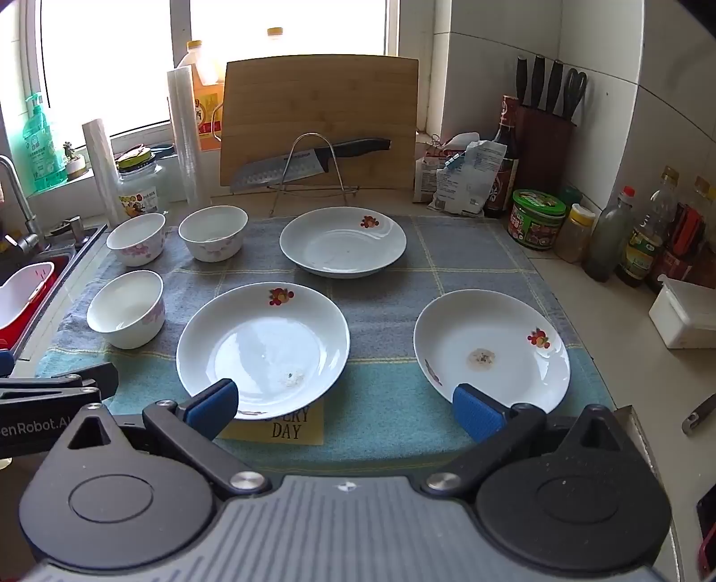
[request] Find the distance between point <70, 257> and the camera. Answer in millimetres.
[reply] 515
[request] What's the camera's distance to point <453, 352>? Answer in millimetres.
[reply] 350
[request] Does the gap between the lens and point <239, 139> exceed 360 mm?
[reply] Yes.
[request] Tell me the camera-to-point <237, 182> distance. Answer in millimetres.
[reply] 556
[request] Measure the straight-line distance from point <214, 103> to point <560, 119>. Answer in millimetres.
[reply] 660
